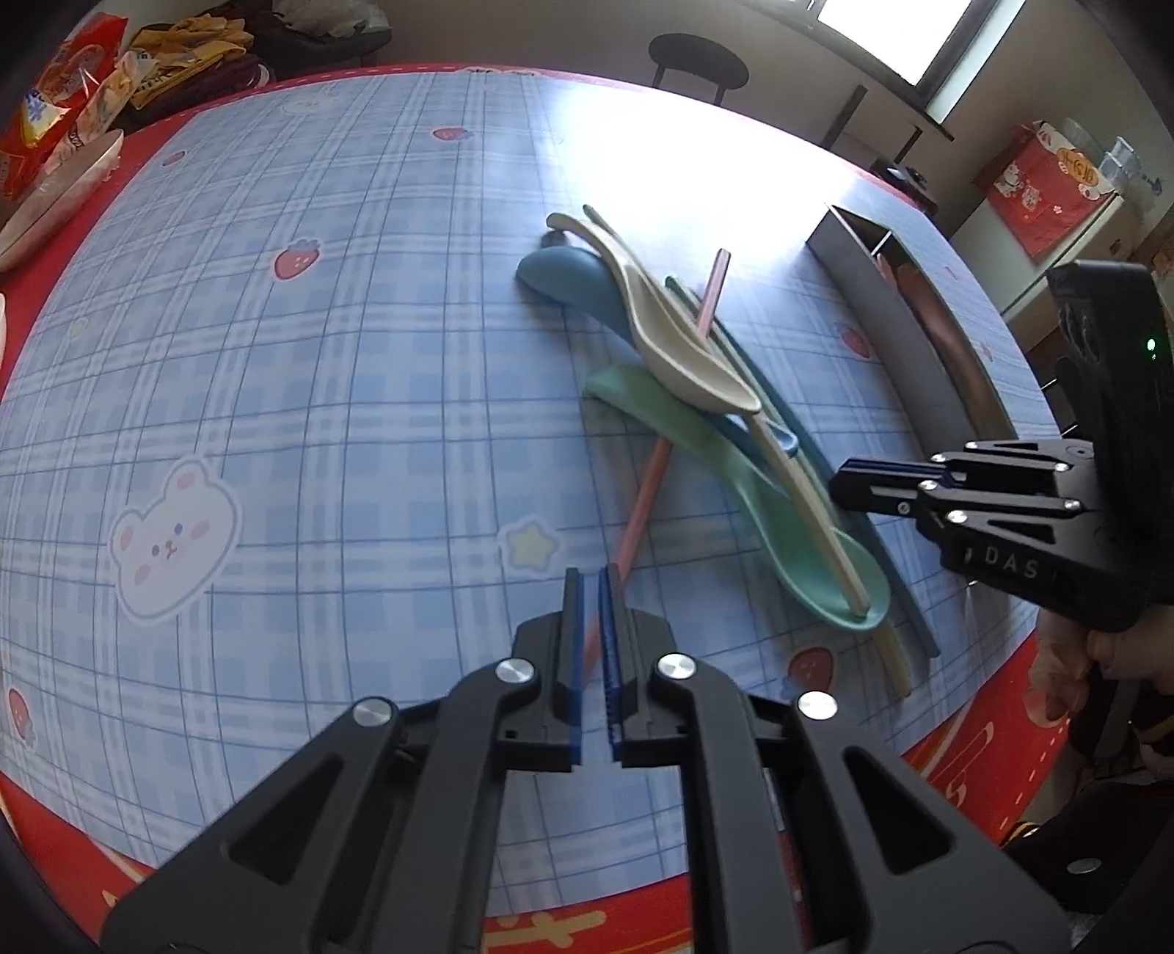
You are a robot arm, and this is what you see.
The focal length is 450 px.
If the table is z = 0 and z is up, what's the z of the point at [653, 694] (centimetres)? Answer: 6.4
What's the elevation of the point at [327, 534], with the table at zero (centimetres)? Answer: 0.0
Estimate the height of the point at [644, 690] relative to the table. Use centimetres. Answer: 6.3
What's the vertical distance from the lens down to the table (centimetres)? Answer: 14.2
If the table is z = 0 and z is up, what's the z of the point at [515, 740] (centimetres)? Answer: 6.6
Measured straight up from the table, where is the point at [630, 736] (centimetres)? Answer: 6.9
